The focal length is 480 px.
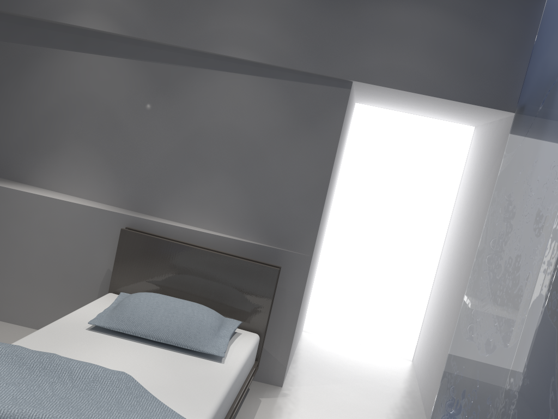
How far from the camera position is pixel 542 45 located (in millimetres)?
2542

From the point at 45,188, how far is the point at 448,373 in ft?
9.41

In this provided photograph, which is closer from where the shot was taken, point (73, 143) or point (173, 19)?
point (173, 19)

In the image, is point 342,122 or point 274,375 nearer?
point 342,122

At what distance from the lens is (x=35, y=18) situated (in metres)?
3.16

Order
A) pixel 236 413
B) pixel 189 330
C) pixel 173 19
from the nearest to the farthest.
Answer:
pixel 189 330 → pixel 236 413 → pixel 173 19

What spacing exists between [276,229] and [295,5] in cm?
136

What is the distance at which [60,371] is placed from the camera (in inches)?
75.7

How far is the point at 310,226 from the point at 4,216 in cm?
199

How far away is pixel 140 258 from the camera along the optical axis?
9.88ft

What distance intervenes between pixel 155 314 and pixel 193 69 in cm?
154

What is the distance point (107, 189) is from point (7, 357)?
4.93 ft

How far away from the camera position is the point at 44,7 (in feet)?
10.2

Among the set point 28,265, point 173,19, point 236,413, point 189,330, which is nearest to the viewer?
point 189,330

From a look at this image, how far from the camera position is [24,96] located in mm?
3287

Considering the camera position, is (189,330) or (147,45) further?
(147,45)

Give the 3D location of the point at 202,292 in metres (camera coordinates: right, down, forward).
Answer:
(-0.46, 0.51, 2.96)

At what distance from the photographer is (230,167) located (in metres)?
3.09

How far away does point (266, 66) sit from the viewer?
117 inches

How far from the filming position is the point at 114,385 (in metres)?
1.93

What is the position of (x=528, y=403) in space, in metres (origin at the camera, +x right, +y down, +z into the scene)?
(0.86, 0.67, 1.67)

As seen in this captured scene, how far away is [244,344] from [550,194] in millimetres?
1692

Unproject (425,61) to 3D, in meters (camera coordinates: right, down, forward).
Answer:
(0.85, -0.86, 2.81)
